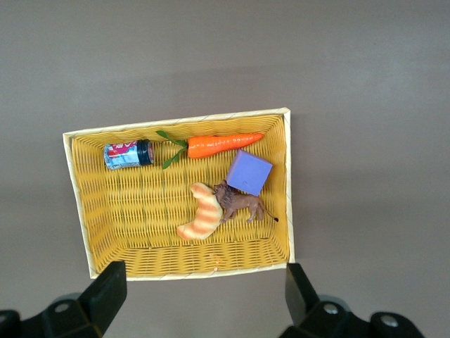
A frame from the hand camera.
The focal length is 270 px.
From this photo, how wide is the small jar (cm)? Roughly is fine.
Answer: 4
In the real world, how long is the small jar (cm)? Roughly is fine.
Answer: 8
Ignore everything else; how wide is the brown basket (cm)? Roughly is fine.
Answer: 38
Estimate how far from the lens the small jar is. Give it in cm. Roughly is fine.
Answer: 48
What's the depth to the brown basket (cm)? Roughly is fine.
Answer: 55
